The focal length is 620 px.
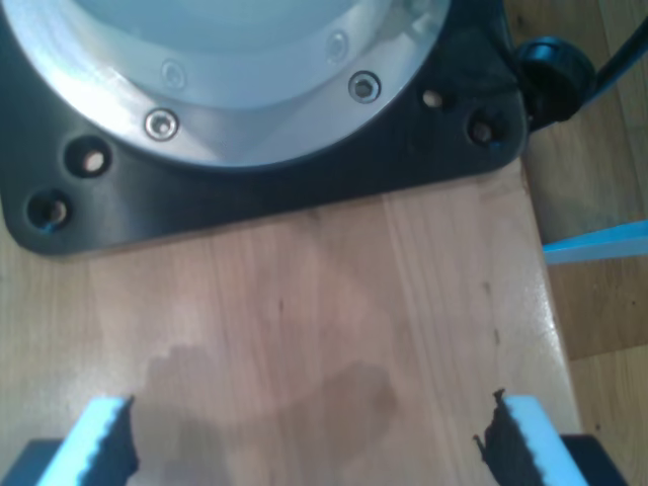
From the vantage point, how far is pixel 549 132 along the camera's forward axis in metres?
0.980

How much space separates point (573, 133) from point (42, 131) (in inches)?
37.42

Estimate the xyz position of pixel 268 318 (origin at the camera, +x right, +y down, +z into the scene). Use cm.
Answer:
(-1.6, 2.0, 17.6)

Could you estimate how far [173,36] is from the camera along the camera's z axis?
98 millimetres

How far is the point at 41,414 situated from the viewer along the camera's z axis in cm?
17.0

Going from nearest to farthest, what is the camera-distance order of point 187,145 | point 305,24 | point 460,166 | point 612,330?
1. point 305,24
2. point 187,145
3. point 460,166
4. point 612,330

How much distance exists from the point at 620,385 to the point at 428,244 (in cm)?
89.5

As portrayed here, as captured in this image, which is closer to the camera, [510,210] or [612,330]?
[510,210]

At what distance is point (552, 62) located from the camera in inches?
6.89

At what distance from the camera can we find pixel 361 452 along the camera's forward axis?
17.6cm

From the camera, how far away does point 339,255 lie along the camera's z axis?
0.583 feet

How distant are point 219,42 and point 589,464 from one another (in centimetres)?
9.6

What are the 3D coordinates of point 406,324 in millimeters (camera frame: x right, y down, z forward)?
(23, 22, 178)

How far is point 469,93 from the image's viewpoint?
0.177 m

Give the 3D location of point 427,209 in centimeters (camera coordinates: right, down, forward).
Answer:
(3.0, -1.1, 18.0)

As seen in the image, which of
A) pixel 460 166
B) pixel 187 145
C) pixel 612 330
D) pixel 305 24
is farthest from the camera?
pixel 612 330

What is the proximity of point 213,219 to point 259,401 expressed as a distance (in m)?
0.053

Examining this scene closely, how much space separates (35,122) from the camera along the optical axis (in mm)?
169

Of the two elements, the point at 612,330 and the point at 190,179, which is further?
the point at 612,330

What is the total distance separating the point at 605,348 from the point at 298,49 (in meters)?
0.963

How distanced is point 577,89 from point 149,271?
13.2cm

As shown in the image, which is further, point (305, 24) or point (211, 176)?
point (211, 176)

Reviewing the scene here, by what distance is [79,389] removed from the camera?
171 millimetres
